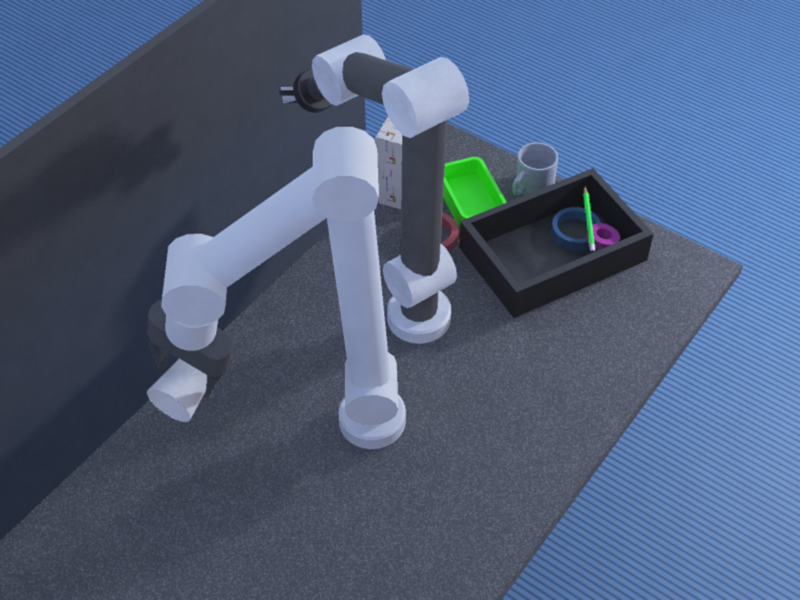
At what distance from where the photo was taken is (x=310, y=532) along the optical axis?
6.215 ft

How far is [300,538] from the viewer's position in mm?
1888

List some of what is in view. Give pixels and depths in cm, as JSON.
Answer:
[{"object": "mug", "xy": [535, 168], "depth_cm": 240.8}, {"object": "pen", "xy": [589, 221], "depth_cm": 223.3}]

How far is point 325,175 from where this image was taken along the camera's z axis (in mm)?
1525

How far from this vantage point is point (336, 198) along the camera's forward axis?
1.544 m

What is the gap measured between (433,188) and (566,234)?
517 millimetres

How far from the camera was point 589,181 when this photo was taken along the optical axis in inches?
91.37

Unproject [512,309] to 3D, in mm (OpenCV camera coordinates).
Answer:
(205, 17, 2163)

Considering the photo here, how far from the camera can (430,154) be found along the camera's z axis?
1.805 m

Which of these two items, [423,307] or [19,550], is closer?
[19,550]

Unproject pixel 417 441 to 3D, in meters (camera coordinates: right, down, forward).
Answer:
(0.030, 0.239, 2.004)

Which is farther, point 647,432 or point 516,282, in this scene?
point 647,432

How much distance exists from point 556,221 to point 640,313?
0.826 feet

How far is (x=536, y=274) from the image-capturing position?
2.238 m

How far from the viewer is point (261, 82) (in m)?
2.294

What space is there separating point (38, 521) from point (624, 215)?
1184mm

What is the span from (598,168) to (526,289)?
1462mm

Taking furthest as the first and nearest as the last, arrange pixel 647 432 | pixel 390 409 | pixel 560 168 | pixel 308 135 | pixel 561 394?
pixel 560 168 > pixel 647 432 > pixel 308 135 > pixel 561 394 > pixel 390 409
